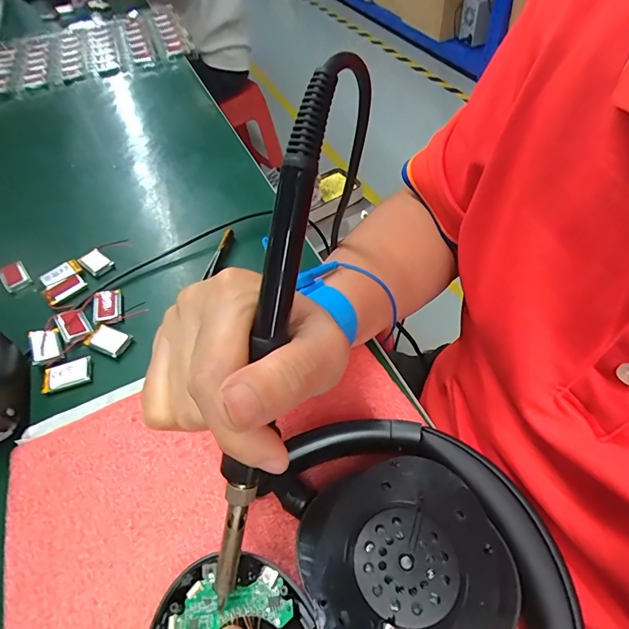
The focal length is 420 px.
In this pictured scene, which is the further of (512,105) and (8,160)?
(8,160)

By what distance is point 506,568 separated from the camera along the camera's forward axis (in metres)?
0.17

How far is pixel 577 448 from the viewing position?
0.724ft

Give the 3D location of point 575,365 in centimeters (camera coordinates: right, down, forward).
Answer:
(13.6, 2.7, 21.7)

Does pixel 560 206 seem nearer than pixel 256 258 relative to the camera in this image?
Yes

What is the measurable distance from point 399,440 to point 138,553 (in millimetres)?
145

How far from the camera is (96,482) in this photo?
23.7 centimetres

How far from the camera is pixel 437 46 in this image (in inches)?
83.98

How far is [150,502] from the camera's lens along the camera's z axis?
228 millimetres

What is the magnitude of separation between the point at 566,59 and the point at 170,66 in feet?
2.24

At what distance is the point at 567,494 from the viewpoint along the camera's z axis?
9.53 inches

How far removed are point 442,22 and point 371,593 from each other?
2461 millimetres

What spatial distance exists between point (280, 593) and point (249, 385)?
112mm

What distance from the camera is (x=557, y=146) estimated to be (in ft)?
0.67

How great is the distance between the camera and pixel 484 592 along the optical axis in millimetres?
160

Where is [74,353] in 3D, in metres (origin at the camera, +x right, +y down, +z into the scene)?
(-0.174, 0.028, 0.302)

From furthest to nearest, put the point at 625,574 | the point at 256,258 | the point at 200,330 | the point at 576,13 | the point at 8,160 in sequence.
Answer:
1. the point at 8,160
2. the point at 256,258
3. the point at 625,574
4. the point at 576,13
5. the point at 200,330

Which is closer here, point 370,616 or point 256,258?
point 370,616

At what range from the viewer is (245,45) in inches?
49.63

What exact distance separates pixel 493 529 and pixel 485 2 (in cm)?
247.0

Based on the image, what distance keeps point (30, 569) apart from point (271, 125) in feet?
5.06

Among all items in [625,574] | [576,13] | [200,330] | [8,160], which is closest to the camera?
[200,330]

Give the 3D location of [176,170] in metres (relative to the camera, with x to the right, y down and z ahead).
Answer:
(-0.152, -0.158, 0.457)
